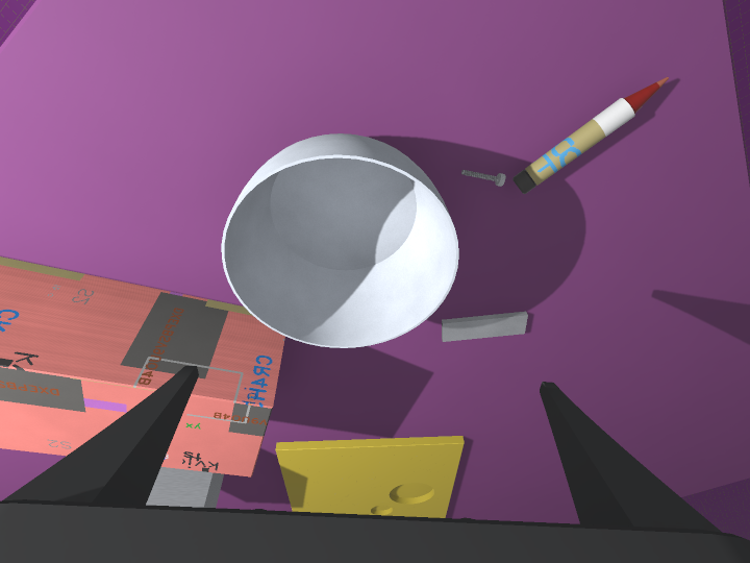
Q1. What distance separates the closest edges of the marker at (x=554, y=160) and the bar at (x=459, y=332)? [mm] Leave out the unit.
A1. 105

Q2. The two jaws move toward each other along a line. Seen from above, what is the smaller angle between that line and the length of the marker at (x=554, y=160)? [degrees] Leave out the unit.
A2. 44

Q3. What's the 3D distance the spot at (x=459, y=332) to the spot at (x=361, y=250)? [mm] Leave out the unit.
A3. 108

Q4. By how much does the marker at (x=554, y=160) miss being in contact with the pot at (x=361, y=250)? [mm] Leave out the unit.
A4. 50

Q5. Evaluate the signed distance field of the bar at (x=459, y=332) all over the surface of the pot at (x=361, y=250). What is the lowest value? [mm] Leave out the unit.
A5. 69

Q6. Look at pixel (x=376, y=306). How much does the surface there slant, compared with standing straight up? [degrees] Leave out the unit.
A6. 11

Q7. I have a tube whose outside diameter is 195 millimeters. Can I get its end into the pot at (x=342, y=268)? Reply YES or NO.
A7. NO

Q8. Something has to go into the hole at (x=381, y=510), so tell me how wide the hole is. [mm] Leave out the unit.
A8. 27

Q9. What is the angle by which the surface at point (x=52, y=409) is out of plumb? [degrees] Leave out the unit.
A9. 90

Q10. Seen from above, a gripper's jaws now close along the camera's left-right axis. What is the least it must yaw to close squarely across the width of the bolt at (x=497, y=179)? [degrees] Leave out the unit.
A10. 74

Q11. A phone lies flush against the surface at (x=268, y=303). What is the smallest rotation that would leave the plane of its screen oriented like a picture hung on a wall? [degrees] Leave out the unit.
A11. 3

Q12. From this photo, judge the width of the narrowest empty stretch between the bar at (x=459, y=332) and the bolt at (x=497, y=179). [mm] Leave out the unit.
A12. 110

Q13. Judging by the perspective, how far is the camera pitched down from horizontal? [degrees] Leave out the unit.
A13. 51

